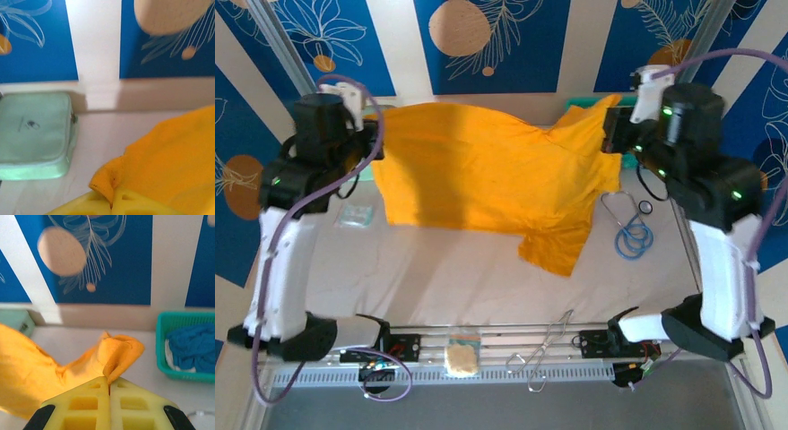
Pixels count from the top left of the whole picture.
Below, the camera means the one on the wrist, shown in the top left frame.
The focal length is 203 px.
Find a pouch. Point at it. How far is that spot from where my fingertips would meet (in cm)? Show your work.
Where the fingertips would meet: at (112, 198), depth: about 9.4 cm
Pouch: at (29, 136), depth: about 54.3 cm
Ahead = object depth - fingertip depth = 54.3 - 9.4 = 44.9 cm
Right of the fingertips: about -21.6 cm
Down from the fingertips: about 0.3 cm
Distance = sqrt(ahead^2 + right^2 + down^2) = sqrt(44.9^2 + (-21.6)^2 + 0.3^2) = 49.8 cm
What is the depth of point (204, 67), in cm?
58.4
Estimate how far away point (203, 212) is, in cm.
16.6
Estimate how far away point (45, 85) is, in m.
0.62
